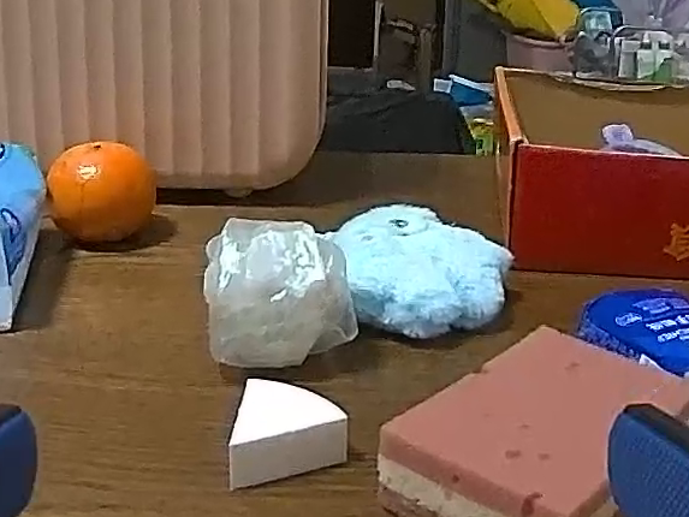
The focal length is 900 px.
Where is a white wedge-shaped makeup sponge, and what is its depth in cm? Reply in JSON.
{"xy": [283, 435], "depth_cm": 29.4}
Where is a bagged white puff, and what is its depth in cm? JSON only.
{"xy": [277, 291], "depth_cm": 35.0}
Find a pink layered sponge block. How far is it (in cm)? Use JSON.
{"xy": [523, 465], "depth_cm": 25.6}
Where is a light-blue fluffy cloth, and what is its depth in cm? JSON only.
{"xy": [421, 273], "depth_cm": 39.8}
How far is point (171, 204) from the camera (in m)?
0.56
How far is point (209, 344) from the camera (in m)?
0.39
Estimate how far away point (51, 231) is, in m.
0.51
